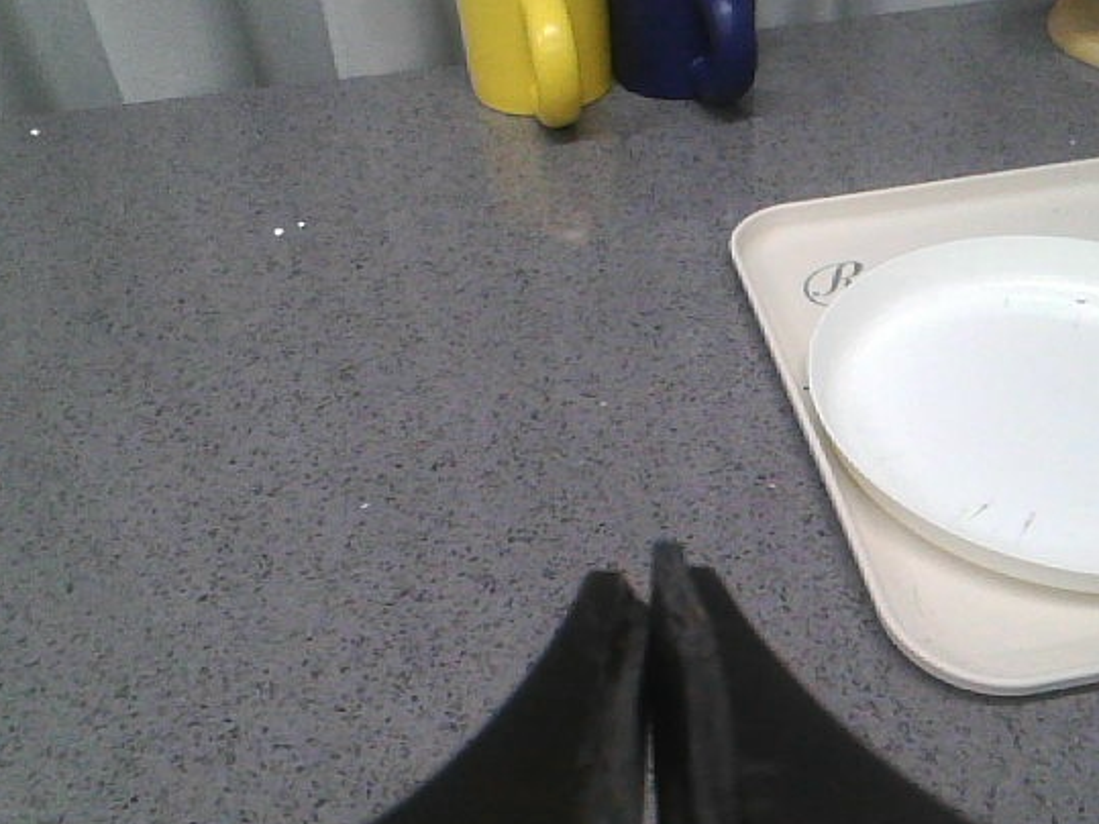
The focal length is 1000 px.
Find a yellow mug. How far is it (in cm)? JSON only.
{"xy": [533, 21], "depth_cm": 52.8}
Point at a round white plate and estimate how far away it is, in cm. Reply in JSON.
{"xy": [1067, 408], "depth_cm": 37.7}
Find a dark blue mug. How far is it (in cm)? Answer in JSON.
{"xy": [682, 27], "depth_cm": 56.2}
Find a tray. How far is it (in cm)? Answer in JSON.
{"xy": [991, 633], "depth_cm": 30.9}
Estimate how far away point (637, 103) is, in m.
0.596
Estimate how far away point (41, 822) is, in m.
0.283
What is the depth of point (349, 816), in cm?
27.9
